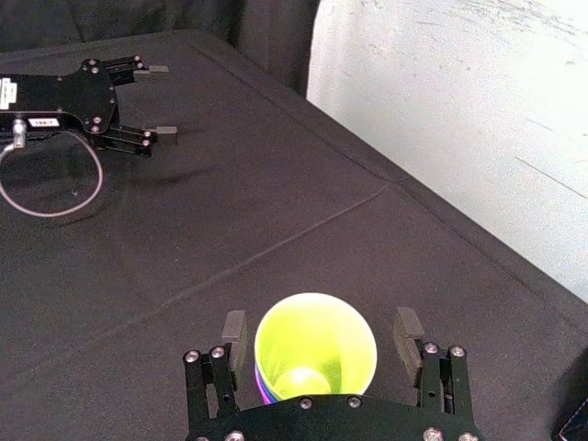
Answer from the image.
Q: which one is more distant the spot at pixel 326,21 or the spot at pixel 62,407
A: The spot at pixel 326,21
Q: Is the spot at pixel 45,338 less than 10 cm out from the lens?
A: No
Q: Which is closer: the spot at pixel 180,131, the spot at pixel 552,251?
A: The spot at pixel 180,131
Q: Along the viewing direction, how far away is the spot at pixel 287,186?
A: 43.1 cm
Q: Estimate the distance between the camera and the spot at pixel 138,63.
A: 35.7 cm
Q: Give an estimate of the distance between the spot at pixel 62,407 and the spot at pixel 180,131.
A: 35.0 cm
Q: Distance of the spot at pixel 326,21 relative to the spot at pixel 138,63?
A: 63.2 cm
